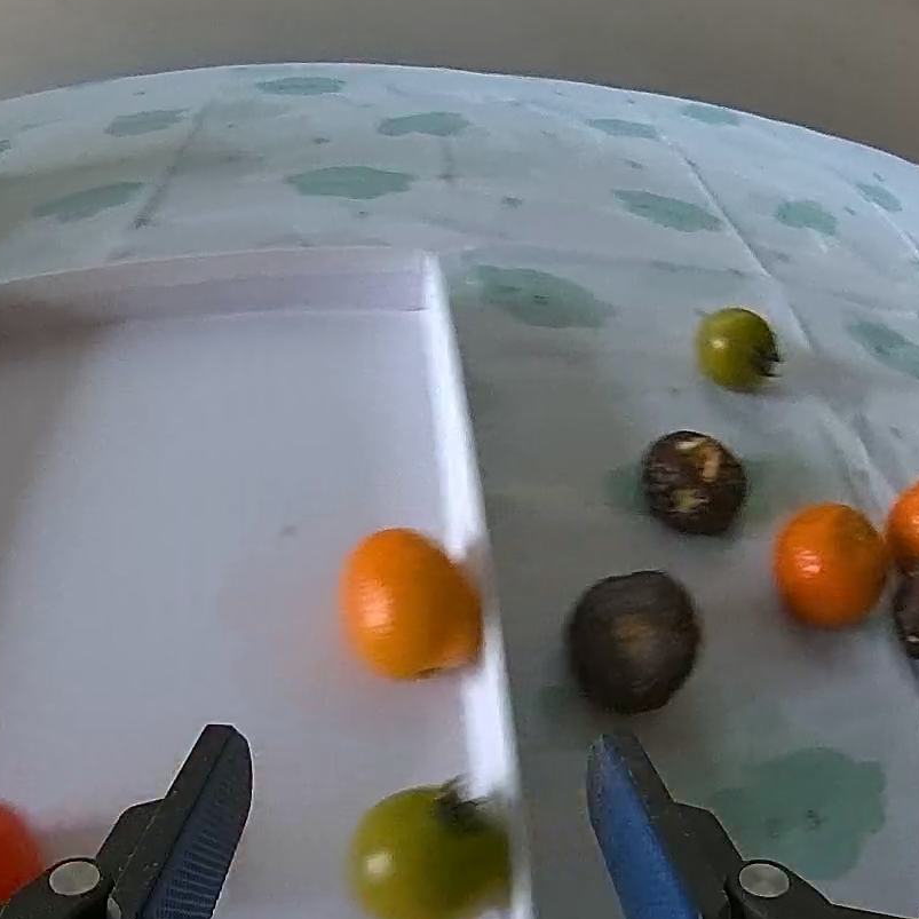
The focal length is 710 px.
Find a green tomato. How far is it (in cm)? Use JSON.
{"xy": [427, 858], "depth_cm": 14.0}
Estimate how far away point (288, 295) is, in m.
0.280
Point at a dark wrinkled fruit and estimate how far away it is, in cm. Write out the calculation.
Location: (631, 636)
Opposite edges: (621, 576), (647, 711)
Span in the image = sqrt((647 - 621)^2 + (711 - 576)^2) = 137 px
Actual span ≈ 3.8 cm
Depth = focal length * actual span / span in the image = 710 * 3.8 / 137 = 19.7 cm
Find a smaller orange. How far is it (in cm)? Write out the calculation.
Location: (409, 600)
Opposite edges: (391, 529), (427, 674)
Span in the image = sqrt((427 - 391)^2 + (674 - 529)^2) = 149 px
Actual span ≈ 3.9 cm
Depth = focal length * actual span / span in the image = 710 * 3.9 / 149 = 18.6 cm
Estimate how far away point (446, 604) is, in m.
0.177
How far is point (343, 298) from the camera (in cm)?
28.3
